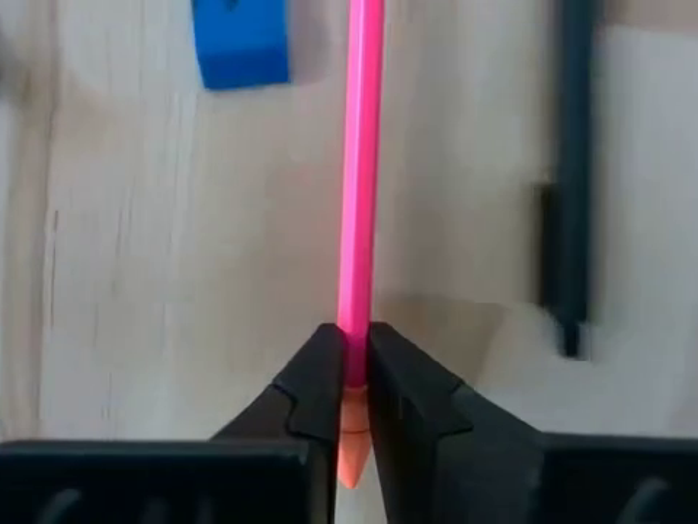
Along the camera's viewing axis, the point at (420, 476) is 6.7 centimetres out.
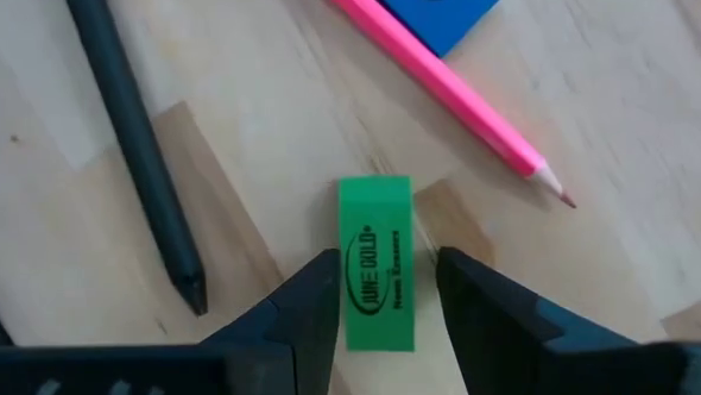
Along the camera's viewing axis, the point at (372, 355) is 10.9 centimetres out.
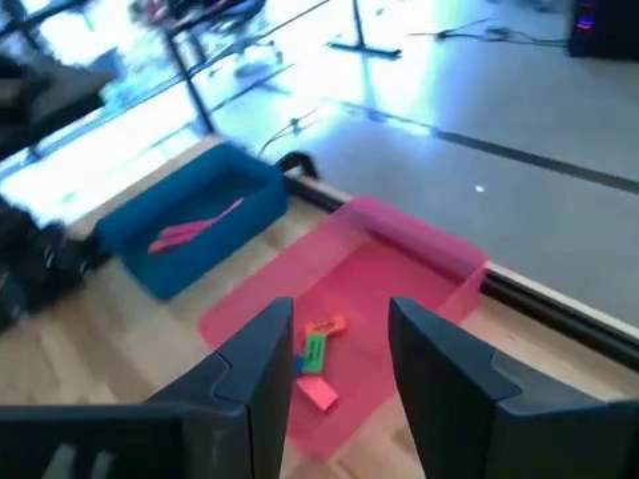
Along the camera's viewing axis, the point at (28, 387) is 52.9 centimetres out.
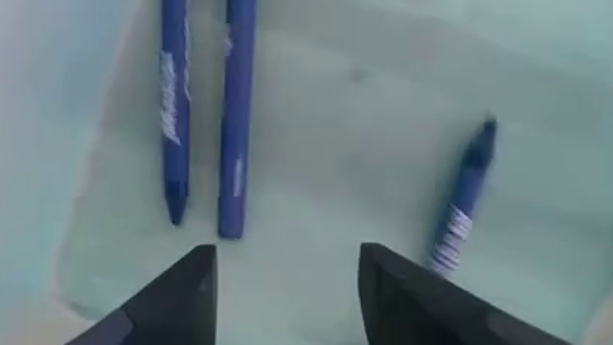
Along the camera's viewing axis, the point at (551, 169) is 15.8 centimetres out.
